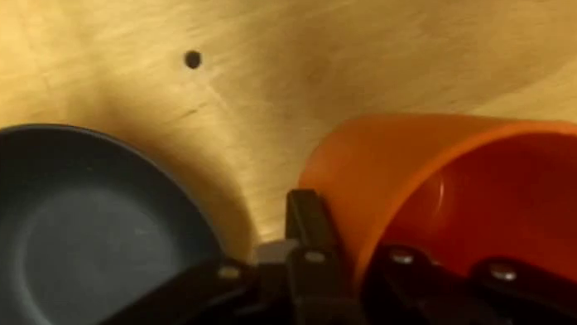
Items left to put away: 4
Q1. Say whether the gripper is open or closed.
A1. Partly open, around a rim

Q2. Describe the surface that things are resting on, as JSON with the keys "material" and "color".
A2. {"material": "wood", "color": "light brown"}

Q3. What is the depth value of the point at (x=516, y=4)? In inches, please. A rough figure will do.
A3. 12 in.

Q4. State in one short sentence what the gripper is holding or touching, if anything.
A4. The gripper has its fingers on either side of the wall of an orange cup.

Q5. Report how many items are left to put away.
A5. 4 items

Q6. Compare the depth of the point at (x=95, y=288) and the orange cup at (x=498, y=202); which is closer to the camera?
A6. The orange cup at (x=498, y=202).

